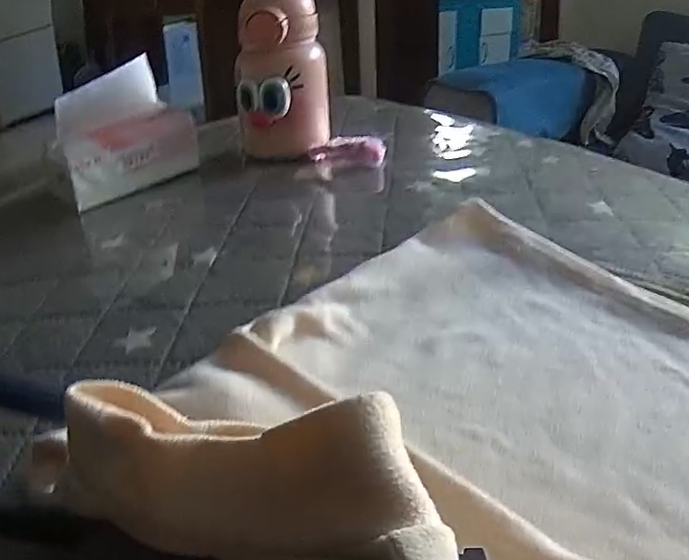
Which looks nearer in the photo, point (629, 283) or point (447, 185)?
point (629, 283)

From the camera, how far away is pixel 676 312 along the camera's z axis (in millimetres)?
346

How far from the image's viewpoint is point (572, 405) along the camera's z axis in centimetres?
29.0

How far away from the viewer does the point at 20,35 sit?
4134mm

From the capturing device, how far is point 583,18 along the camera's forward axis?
2.023 metres

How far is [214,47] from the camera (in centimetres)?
274.9

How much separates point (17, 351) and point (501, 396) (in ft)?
0.878

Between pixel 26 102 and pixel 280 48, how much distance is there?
14.545 feet

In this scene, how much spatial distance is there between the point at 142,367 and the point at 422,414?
0.472 ft

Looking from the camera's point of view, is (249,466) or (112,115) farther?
(112,115)

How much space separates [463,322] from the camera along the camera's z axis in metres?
0.354

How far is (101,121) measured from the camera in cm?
56.4

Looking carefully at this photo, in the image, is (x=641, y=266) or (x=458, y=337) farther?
(x=641, y=266)

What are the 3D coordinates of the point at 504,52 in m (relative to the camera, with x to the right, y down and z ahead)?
(0.840, -1.280, 3.593)

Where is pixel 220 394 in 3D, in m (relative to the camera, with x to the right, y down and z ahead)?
(-0.051, 0.045, 0.276)

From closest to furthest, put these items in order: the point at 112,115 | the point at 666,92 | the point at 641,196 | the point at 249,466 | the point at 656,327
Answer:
the point at 249,466 < the point at 656,327 < the point at 641,196 < the point at 112,115 < the point at 666,92

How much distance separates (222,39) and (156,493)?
2.833 metres

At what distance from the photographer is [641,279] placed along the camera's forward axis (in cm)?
38.7

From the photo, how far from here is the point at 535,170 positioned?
22.19 inches

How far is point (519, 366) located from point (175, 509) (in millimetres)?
200

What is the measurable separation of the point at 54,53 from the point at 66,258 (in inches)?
178.54

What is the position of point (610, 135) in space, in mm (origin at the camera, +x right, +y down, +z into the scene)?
(677, -397, 1679)

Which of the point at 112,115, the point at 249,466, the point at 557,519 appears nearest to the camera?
the point at 249,466
